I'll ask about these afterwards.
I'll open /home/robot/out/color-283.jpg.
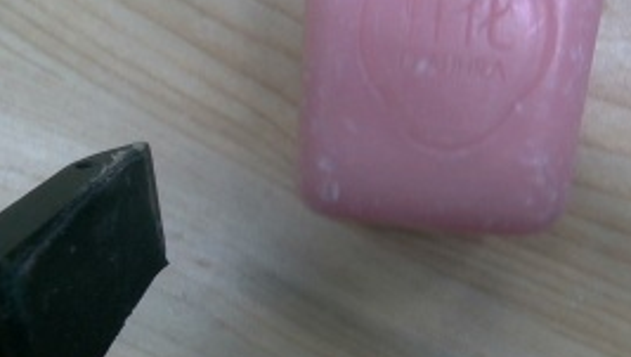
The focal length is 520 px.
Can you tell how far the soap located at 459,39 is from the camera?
7.8cm

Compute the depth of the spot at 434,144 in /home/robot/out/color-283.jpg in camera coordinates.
8.4cm

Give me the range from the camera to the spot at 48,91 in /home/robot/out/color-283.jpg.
12.2cm

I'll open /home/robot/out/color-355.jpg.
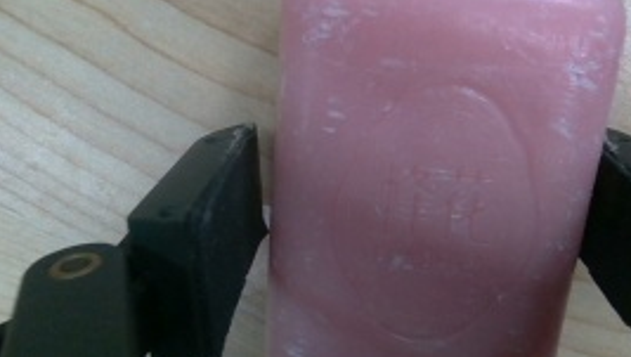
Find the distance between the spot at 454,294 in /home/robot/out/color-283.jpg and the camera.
12.1cm

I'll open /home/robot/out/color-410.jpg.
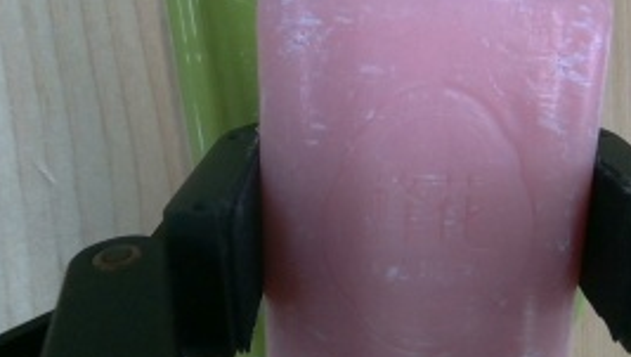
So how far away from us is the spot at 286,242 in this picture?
7.8cm

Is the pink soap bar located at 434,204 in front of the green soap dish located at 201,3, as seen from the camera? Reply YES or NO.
YES

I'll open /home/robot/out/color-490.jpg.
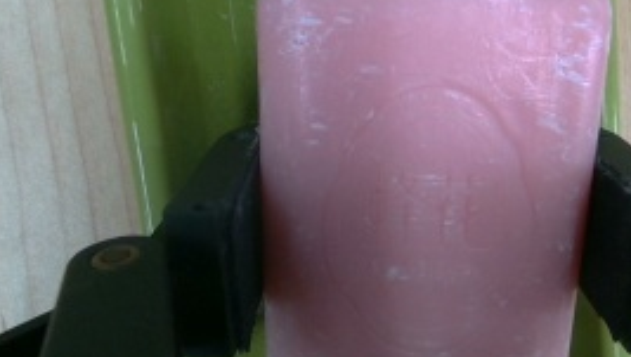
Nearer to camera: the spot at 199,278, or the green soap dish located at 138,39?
The spot at 199,278

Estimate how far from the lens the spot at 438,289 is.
7.5cm

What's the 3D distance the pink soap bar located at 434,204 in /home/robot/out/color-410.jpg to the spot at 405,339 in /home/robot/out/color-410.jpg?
2.2cm

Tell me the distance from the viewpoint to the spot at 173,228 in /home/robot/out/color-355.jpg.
6.4cm

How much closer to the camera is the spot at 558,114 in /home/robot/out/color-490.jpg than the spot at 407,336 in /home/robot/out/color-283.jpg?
6.1cm

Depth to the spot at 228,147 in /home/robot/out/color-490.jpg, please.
8.8cm

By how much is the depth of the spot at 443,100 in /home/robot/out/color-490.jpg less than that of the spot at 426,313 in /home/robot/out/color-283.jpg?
5.7cm

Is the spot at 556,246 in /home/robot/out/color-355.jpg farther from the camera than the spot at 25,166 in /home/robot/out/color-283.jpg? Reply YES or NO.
NO

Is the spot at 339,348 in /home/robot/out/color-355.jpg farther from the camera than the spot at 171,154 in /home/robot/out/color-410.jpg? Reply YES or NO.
NO

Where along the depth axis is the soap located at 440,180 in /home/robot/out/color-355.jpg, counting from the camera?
6.9cm

